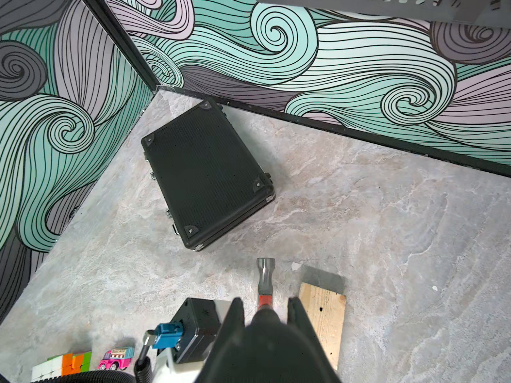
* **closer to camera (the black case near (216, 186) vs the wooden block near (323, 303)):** The wooden block.
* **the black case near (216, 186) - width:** 205 millimeters.
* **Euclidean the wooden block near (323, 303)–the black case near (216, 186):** 289 millimeters.
